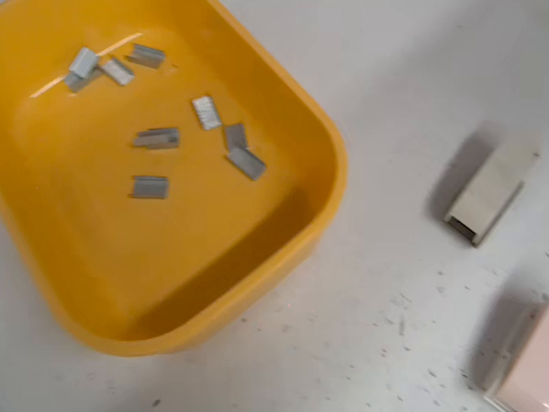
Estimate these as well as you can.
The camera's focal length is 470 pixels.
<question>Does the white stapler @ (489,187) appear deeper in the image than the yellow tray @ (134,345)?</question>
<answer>yes</answer>
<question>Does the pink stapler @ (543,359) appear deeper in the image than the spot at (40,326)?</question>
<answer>no</answer>
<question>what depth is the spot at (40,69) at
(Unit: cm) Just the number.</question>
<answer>34.4</answer>
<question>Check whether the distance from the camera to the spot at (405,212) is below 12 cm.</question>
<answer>no</answer>
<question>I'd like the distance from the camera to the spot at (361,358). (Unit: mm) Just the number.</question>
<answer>266</answer>
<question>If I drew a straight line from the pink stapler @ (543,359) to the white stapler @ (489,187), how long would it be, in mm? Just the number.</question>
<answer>89</answer>
